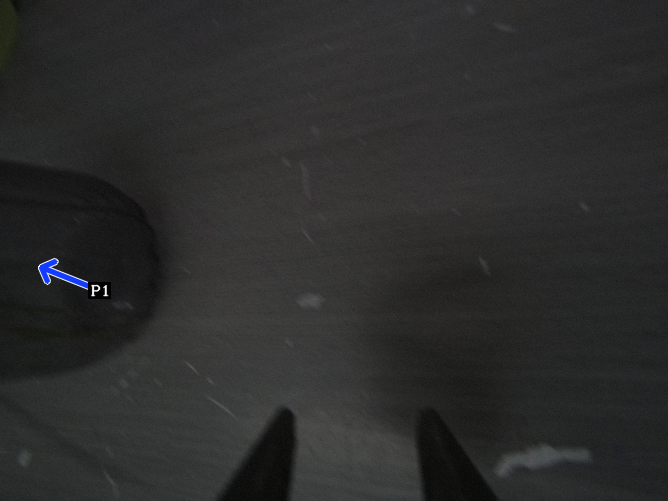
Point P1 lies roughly 5.9 in from the fingertips.
